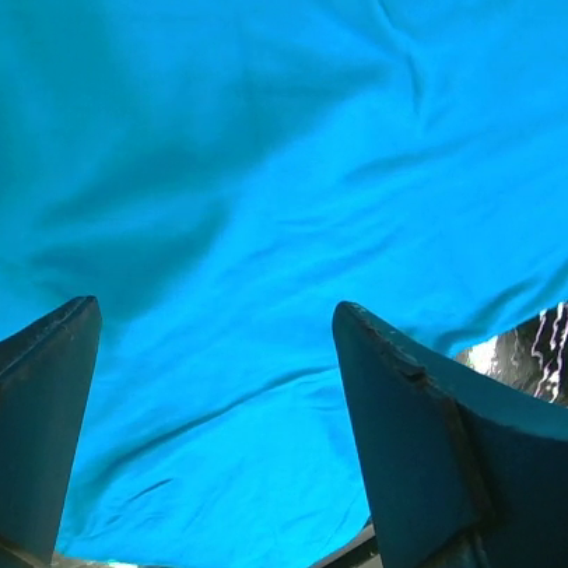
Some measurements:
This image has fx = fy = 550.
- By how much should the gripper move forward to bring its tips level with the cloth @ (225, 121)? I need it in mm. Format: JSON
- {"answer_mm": 82}
